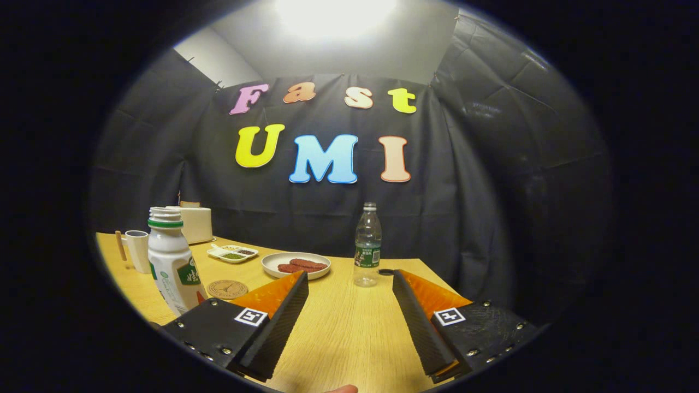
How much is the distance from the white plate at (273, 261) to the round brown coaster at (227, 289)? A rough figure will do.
about 229 mm
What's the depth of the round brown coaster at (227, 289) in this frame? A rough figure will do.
about 269 mm
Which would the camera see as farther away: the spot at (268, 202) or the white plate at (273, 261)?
the spot at (268, 202)
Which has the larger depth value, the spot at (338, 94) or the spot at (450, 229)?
the spot at (338, 94)
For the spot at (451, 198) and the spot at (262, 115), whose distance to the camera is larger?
the spot at (262, 115)
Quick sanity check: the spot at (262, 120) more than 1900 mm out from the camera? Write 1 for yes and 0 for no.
0
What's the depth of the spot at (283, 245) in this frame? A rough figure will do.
about 847 mm
